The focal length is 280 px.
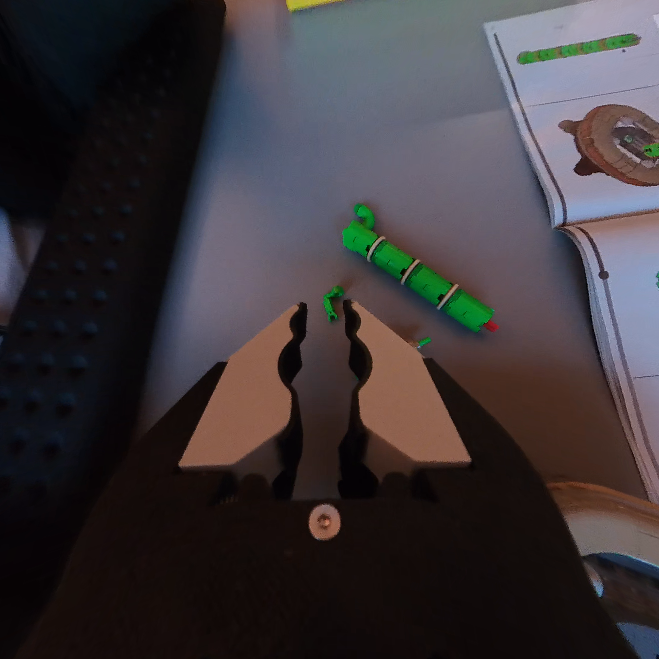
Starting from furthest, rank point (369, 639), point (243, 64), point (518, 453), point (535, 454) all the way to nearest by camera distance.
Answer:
point (243, 64) > point (535, 454) > point (518, 453) > point (369, 639)

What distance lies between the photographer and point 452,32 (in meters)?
0.230

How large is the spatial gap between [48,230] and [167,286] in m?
0.095

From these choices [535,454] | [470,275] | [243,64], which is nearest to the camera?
[535,454]

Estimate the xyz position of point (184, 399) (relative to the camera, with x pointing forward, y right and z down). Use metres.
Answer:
(0.080, -0.042, 0.020)

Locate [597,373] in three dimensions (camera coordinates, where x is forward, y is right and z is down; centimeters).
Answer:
(15.0, 14.5, 2.4)

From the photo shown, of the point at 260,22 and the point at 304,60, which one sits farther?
the point at 260,22

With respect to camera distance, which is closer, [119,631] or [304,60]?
[119,631]

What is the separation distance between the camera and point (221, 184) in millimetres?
217

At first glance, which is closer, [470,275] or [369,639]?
[369,639]

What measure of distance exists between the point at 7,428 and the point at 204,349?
0.114m

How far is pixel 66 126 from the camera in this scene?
9.99 inches

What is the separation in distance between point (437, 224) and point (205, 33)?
10.46 inches

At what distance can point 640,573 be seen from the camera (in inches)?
3.55

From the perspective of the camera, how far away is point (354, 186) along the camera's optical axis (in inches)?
7.92

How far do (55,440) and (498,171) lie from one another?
320 millimetres

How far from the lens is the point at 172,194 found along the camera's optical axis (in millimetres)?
203

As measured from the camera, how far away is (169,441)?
0.068 metres

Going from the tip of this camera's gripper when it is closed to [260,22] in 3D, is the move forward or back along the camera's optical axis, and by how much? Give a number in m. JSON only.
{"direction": "forward", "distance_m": 0.110}

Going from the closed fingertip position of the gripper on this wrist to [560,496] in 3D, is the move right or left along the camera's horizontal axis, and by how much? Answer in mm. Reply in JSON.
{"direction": "right", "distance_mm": 83}

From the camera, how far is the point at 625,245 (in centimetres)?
15.1

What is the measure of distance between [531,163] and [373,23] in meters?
0.194

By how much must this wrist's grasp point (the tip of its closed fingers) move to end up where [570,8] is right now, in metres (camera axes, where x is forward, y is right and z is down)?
(0.067, 0.193, -0.242)

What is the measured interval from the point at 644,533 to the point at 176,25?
43.3 cm

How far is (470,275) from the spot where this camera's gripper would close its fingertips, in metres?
0.094

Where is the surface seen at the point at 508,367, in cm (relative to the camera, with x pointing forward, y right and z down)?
(15.6, 10.1, 2.2)

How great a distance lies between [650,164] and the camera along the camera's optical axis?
6.78 inches
